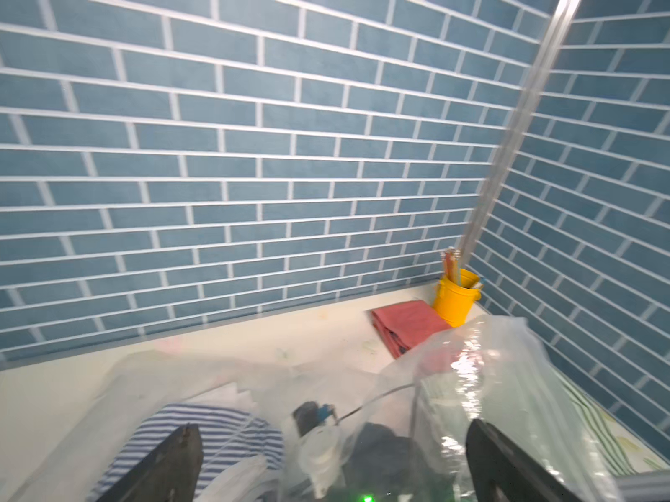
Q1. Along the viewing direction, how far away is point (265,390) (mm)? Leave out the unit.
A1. 492

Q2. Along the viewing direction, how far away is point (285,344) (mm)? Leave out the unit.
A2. 581

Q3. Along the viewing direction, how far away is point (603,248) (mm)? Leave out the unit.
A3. 590

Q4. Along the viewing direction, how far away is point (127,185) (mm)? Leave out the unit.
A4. 423

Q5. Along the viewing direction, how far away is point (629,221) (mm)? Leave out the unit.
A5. 550

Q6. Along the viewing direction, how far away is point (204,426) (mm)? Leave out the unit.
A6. 428

